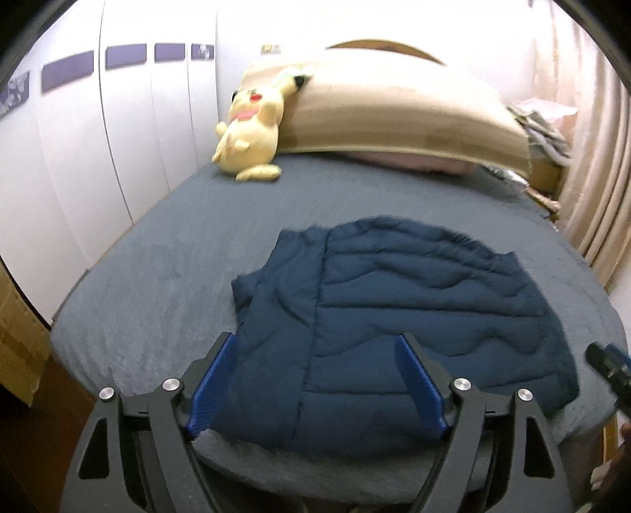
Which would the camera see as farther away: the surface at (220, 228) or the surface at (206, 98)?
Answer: The surface at (206, 98).
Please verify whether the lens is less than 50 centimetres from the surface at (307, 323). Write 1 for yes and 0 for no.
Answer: 1
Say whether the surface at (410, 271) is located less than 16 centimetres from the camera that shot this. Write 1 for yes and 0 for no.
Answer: 0
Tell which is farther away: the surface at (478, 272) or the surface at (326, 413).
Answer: The surface at (478, 272).
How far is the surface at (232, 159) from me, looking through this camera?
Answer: About 57.7 centimetres.
